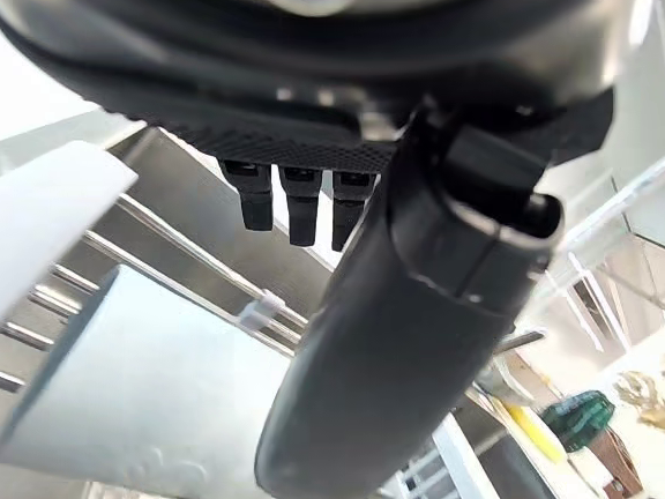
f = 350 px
Quick sanity check: pixel [131, 385] more than 300 mm out from the camera? Yes or no?
Answer:
no
How much distance separates the camera from pixel [449, 364]?
Answer:
62 mm
Is pixel [7, 366] more remote from the camera than pixel [361, 28]? Yes or no?
Answer:
yes
In this picture, how far from the camera is pixel [16, 479]?
Answer:
140 mm
From where the camera is, is pixel [10, 226] the more distant one compared to pixel [206, 326]? Yes or no?
Answer:
no
Estimate the distance that separates pixel [206, 326] and pixel [361, 28].
Answer:
144 mm
